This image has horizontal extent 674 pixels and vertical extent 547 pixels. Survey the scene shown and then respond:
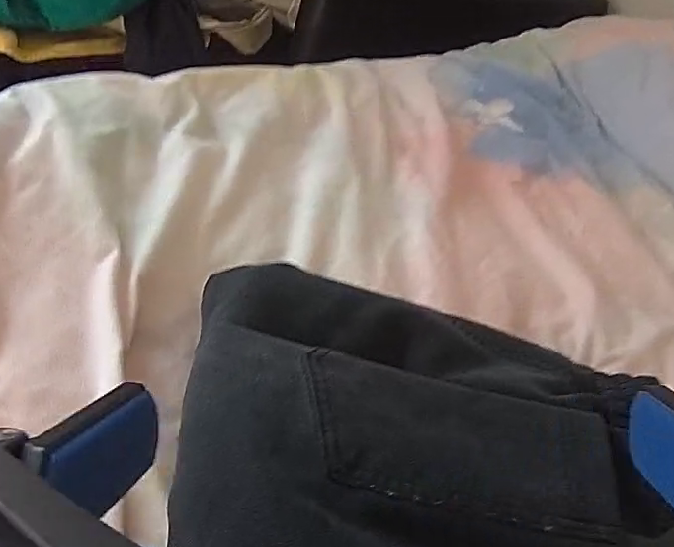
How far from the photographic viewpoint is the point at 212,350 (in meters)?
0.444

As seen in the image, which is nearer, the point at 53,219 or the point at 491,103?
the point at 53,219

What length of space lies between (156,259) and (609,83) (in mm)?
717

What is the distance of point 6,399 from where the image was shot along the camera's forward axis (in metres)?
0.410

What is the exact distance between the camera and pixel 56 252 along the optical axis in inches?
19.69

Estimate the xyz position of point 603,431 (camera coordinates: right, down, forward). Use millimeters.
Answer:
(160, 99, 422)

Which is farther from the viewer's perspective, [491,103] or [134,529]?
[491,103]

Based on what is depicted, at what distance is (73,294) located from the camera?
0.483 metres

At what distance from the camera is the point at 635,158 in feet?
2.949

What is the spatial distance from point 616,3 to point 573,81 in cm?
70.5

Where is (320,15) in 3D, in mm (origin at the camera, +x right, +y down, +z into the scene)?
(-31, -424, 1165)

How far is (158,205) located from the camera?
1.865ft

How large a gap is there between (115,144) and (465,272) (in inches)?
12.59

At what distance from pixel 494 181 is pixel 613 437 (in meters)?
0.383

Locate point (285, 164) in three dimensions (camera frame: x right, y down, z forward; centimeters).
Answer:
(-4.7, -9.8, 65.9)

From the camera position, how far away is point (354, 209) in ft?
2.126

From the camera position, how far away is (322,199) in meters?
0.643

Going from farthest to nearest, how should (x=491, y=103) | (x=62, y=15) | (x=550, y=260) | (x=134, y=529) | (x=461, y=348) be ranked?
(x=62, y=15) > (x=491, y=103) > (x=550, y=260) > (x=461, y=348) > (x=134, y=529)

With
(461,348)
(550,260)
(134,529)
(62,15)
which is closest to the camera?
(134,529)

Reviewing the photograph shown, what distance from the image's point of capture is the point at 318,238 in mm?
608

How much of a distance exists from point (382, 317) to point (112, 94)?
334mm

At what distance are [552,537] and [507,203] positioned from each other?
43.3cm
